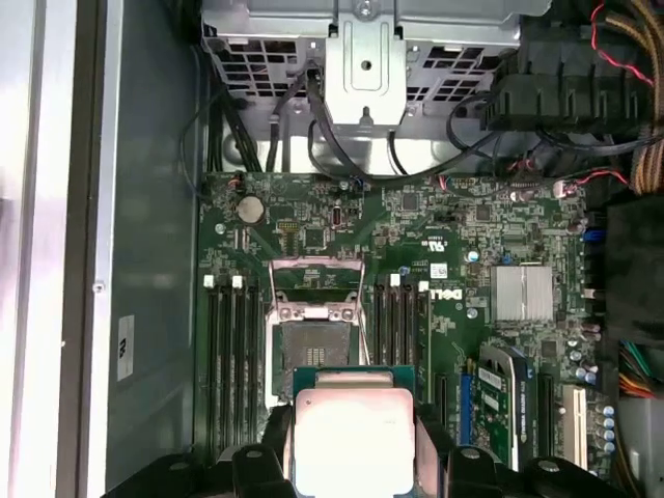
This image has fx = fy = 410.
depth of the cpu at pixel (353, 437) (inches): 5.7
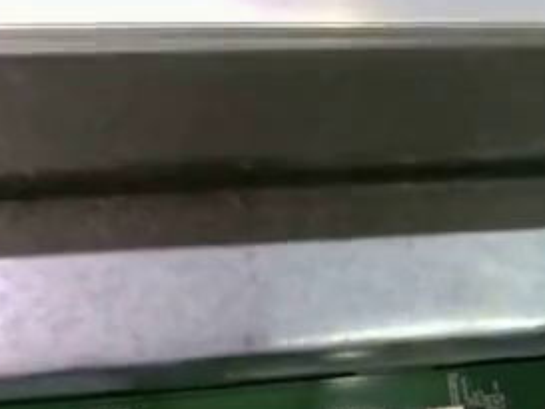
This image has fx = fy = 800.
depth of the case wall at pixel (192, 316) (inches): 1.7
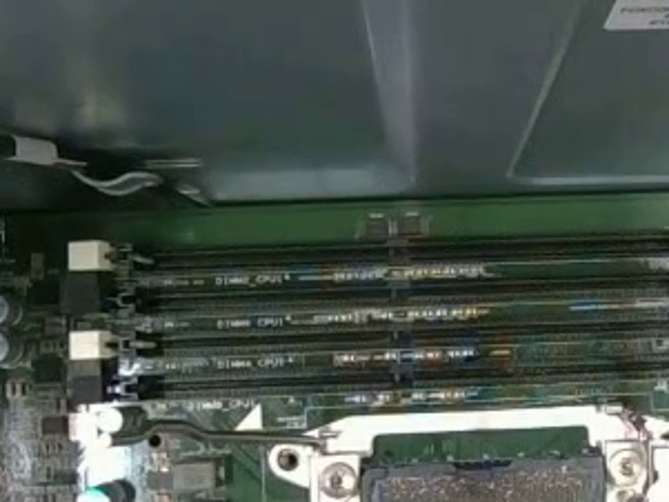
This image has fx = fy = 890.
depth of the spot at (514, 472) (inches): 8.1
